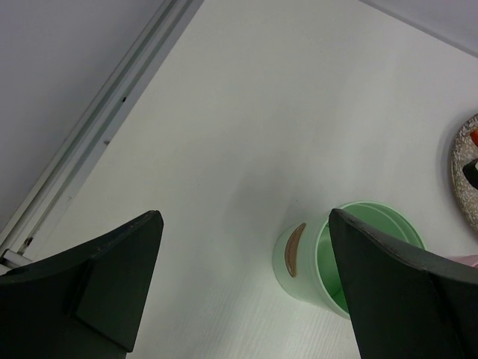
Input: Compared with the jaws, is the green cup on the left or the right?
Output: right
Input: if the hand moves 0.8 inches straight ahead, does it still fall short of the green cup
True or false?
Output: True.
